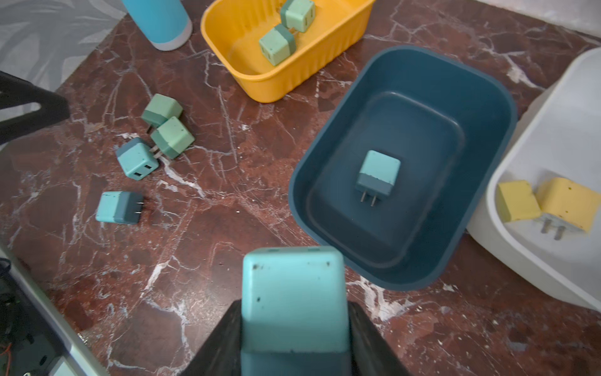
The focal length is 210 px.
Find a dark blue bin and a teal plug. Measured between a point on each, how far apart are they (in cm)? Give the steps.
Dark blue bin: pixel (424, 110), depth ≈ 29.3 cm
Teal plug: pixel (378, 171), depth ≈ 25.4 cm
Gap across the image ≈ 11.4 cm
Depth gap = 29.3 - 25.4 = 3.9 cm
Distance = sqrt(gap across the image^2 + depth gap^2) = sqrt(11.4^2 + 3.9^2) = 12.0 cm
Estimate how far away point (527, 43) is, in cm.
30.7
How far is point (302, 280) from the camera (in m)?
0.079
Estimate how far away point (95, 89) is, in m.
0.387
